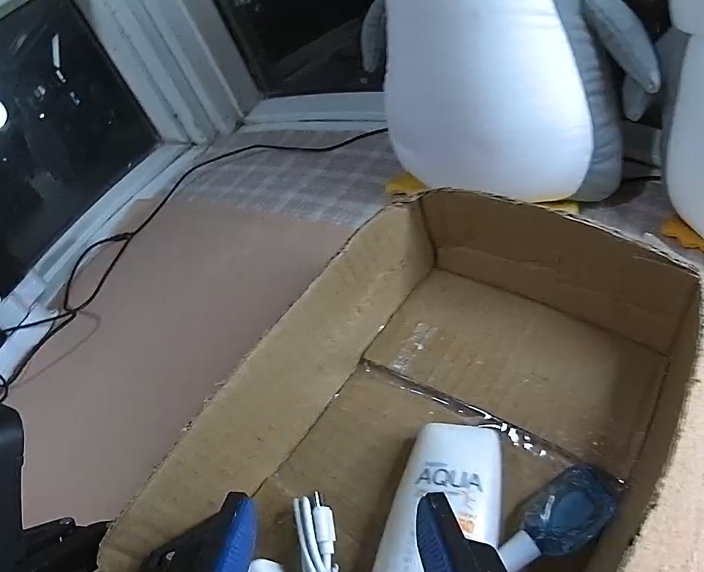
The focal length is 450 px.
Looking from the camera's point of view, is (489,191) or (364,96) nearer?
(489,191)

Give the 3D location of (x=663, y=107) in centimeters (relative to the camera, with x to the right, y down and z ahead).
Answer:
(19.8, -12.9, 22.6)

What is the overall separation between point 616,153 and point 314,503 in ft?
0.931

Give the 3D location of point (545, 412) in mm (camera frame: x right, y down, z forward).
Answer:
(93, 56, 195)

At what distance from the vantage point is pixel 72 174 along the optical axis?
0.508 metres

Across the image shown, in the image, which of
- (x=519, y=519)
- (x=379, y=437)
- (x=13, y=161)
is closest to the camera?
(x=519, y=519)

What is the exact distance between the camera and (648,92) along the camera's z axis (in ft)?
0.710

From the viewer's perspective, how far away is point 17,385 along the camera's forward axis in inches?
14.49

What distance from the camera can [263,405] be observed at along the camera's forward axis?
0.677 feet

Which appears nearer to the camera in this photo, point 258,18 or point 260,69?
point 258,18

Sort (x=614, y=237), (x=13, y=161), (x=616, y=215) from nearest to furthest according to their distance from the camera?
(x=614, y=237), (x=616, y=215), (x=13, y=161)

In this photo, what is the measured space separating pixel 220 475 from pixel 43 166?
0.504 m

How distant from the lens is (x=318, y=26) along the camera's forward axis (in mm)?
458

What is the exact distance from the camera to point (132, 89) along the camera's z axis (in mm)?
532

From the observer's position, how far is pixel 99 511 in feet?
0.772

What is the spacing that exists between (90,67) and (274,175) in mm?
323

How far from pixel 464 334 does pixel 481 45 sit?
0.562 ft

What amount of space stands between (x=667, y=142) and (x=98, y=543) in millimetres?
395

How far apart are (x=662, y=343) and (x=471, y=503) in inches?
5.24

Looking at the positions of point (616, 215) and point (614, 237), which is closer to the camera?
point (614, 237)

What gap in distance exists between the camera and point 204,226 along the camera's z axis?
429 mm

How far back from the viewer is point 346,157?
1.442ft

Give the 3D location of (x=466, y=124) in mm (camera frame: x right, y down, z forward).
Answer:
(70, -104, 265)
